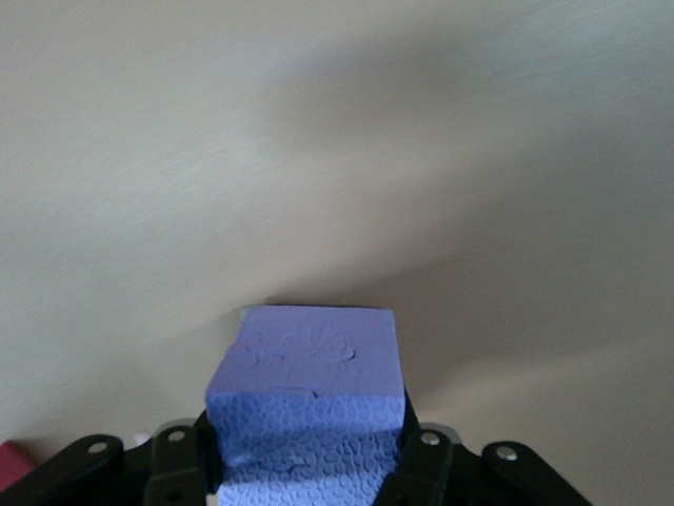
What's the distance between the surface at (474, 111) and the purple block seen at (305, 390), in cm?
Approximately 11.4 cm.
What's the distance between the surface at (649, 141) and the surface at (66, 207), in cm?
Approximately 22.9 cm.
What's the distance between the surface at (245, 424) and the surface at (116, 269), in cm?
Approximately 9.9 cm.
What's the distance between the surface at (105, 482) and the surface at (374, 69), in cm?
Approximately 15.0 cm.
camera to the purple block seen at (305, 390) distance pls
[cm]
Maybe 11.5 cm.
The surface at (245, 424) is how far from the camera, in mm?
Roughly 116 mm from the viewpoint.
